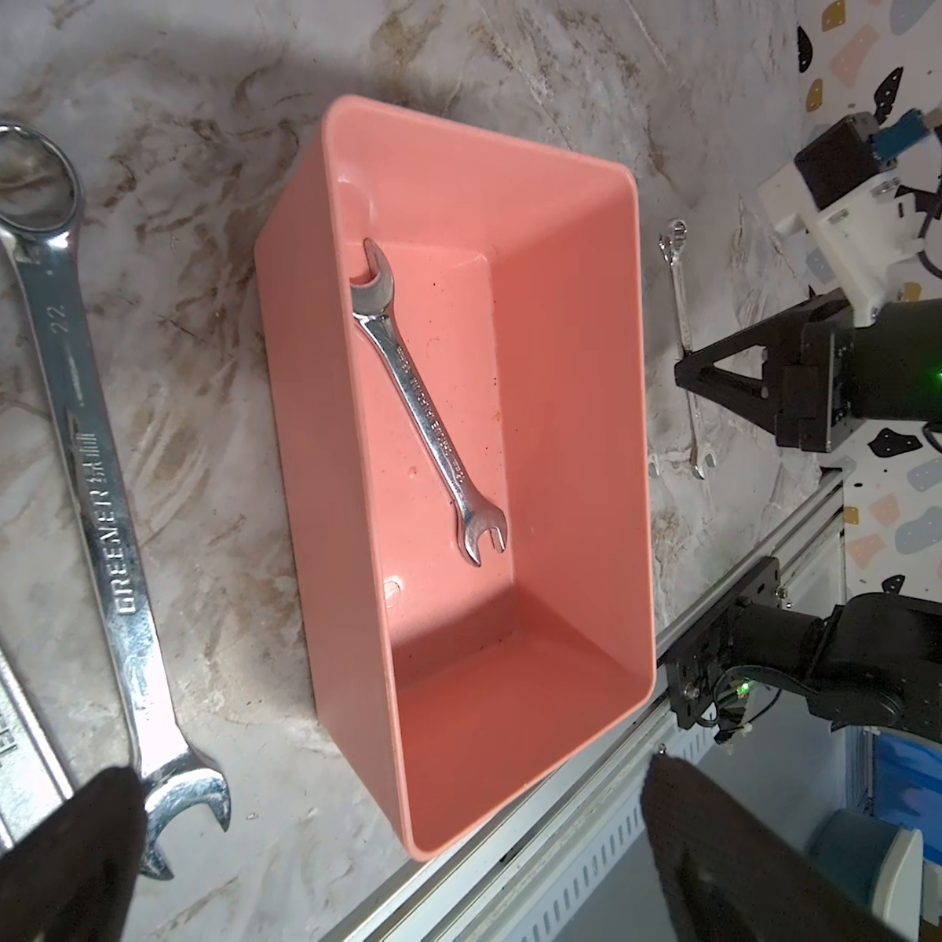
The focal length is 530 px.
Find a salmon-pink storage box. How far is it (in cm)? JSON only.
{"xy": [571, 621], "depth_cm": 29.4}
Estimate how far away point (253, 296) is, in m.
0.222
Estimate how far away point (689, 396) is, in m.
0.434
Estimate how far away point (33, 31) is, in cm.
17.4
